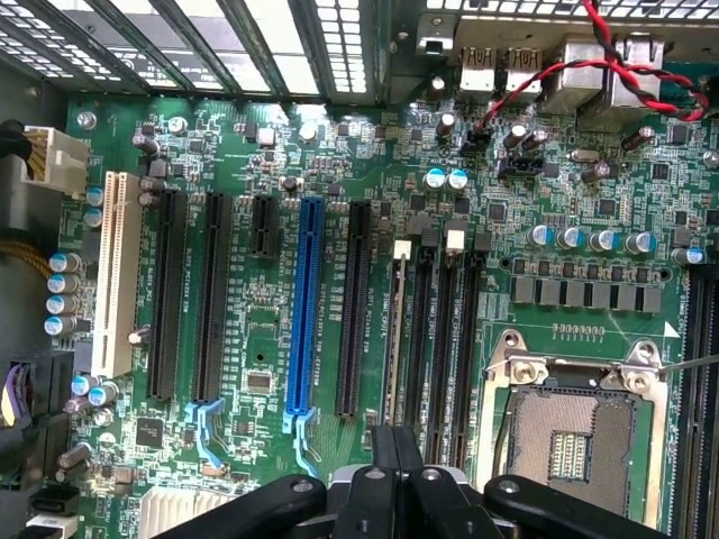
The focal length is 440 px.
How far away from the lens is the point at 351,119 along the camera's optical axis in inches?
7.56

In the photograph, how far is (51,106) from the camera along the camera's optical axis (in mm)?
193

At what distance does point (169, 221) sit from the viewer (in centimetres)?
18.5

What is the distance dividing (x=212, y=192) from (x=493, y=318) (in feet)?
0.425

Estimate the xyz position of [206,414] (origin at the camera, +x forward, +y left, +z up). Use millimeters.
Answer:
(180, 62, -57)

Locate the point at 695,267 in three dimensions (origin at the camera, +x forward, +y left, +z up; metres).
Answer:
(0.181, -0.139, 0.003)

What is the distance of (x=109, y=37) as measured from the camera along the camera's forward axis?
0.151 metres

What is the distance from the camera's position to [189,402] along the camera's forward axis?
0.195 metres

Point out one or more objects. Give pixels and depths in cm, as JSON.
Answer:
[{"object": "thin strip", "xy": [393, 337], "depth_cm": 18.7}]

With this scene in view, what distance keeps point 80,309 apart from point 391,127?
16.0 cm

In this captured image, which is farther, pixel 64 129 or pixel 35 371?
pixel 64 129

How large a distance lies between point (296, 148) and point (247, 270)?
0.057 metres

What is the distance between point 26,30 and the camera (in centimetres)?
14.8

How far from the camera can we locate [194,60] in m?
0.164

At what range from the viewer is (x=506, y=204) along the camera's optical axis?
188 mm

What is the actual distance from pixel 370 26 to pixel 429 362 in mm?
128
